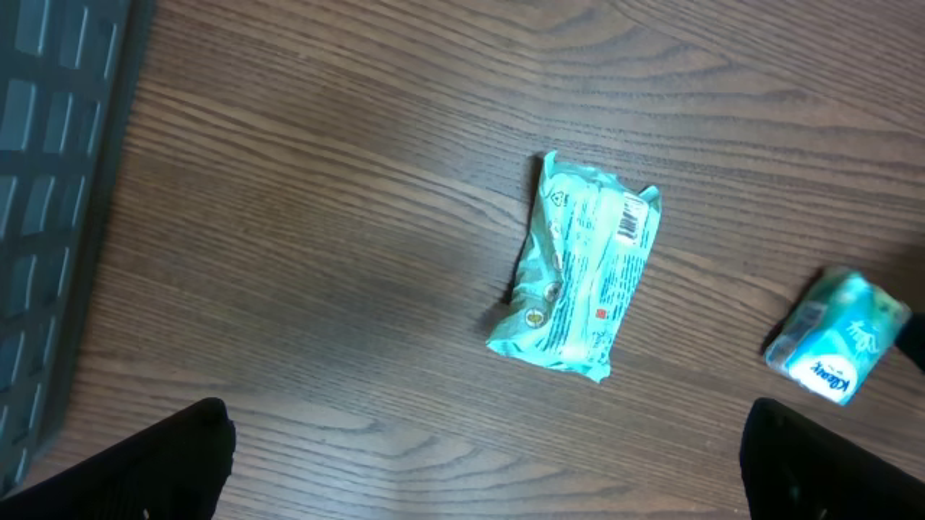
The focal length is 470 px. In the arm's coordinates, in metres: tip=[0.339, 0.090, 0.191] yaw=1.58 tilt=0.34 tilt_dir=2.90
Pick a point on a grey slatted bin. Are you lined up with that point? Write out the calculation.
Grey slatted bin: pixel (72, 41)
Spot straight below the gripper: (435, 276)
Error right in the image ~ -0.150 m
Error up in the image ~ 0.108 m
Image right, in the arm's axes = (cos(yaw), sin(yaw)) = (cos(1.58), sin(1.58)) = (-0.009, 1.000)
Image up, in the arm's axes = (-sin(yaw), cos(yaw)) = (-1.000, -0.009)
Move = error right * image right + error up * image up = -0.150 * (-0.009, 1.000) + 0.108 * (-1.000, -0.009) = (-0.107, -0.151) m
Target = tip + move = (0.339, 0.090) + (-0.107, -0.151) = (0.232, -0.061) m
Distance to move = sqrt((-0.107)**2 + (-0.151)**2) = 0.185 m
Lined up (within 0.02 m)? 0.185 >= 0.02, so no
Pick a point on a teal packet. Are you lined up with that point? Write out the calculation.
Teal packet: pixel (596, 218)
Spot straight below the gripper: (435, 276)
Error right in the image ~ 0.091 m
Error up in the image ~ 0.037 m
Image right, in the arm's axes = (cos(yaw), sin(yaw)) = (cos(1.58), sin(1.58)) = (-0.009, 1.000)
Image up, in the arm's axes = (-sin(yaw), cos(yaw)) = (-1.000, -0.009)
Move = error right * image right + error up * image up = 0.091 * (-0.009, 1.000) + 0.037 * (-1.000, -0.009) = (-0.038, 0.091) m
Target = tip + move = (0.339, 0.090) + (-0.038, 0.091) = (0.301, 0.181) m
Distance to move = sqrt((-0.038)**2 + 0.091**2) = 0.099 m
Lined up (within 0.02 m)? 0.099 >= 0.02, so no
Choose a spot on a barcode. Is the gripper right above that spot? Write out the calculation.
Barcode: pixel (633, 204)
Spot straight below the gripper: (435, 276)
Error right in the image ~ 0.115 m
Error up in the image ~ 0.046 m
Image right, in the arm's axes = (cos(yaw), sin(yaw)) = (cos(1.58), sin(1.58)) = (-0.009, 1.000)
Image up, in the arm's axes = (-sin(yaw), cos(yaw)) = (-1.000, -0.009)
Move = error right * image right + error up * image up = 0.115 * (-0.009, 1.000) + 0.046 * (-1.000, -0.009) = (-0.047, 0.115) m
Target = tip + move = (0.339, 0.090) + (-0.047, 0.115) = (0.292, 0.205) m
Distance to move = sqrt((-0.047)**2 + 0.115**2) = 0.124 m
Lined up (within 0.02 m)? 0.124 >= 0.02, so no
